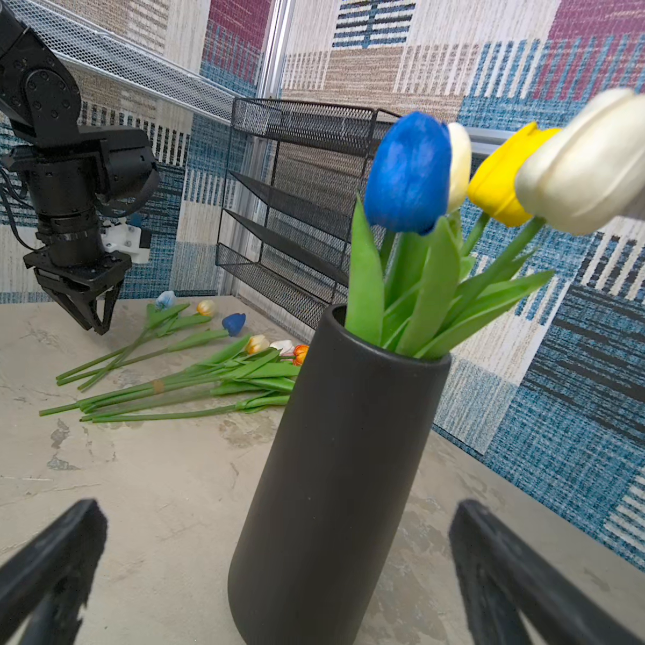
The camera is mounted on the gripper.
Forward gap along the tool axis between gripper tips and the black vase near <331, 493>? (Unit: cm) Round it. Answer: 7 cm
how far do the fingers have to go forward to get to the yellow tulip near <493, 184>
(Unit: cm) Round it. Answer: 12 cm
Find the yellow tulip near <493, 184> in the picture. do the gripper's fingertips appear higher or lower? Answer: lower
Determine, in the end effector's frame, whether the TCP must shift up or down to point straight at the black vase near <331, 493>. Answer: down
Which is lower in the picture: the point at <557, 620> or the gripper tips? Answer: the point at <557, 620>
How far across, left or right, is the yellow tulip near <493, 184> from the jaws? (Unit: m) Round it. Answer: right 0.11 m
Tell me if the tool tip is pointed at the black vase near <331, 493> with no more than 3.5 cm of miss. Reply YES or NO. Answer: NO
